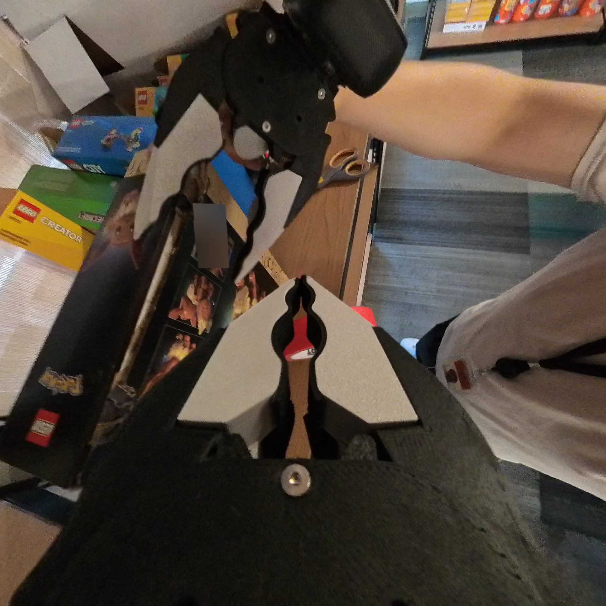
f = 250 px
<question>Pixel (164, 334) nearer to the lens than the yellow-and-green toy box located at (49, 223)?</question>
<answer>Yep.</answer>
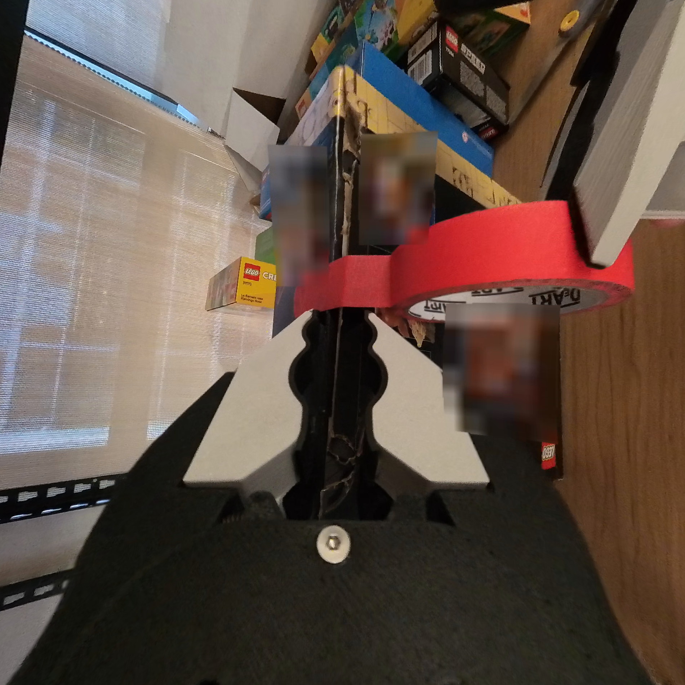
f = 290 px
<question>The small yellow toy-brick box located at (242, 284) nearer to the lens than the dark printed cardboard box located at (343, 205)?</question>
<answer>Nope.</answer>
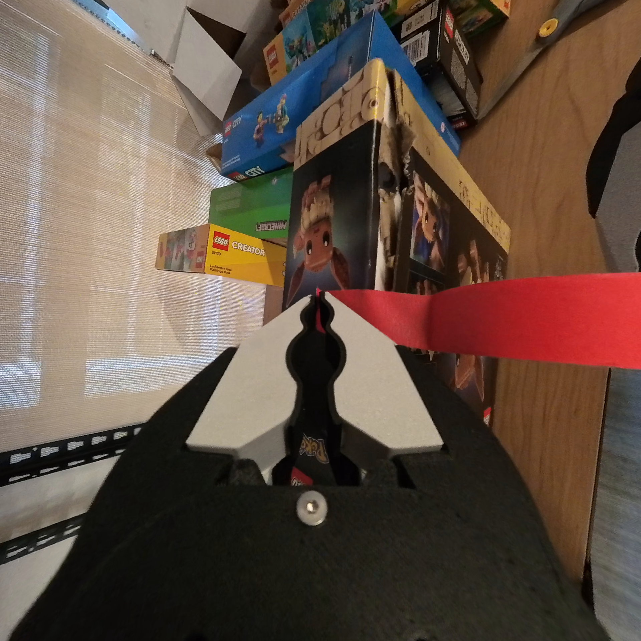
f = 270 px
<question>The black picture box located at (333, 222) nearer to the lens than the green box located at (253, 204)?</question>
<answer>Yep.</answer>
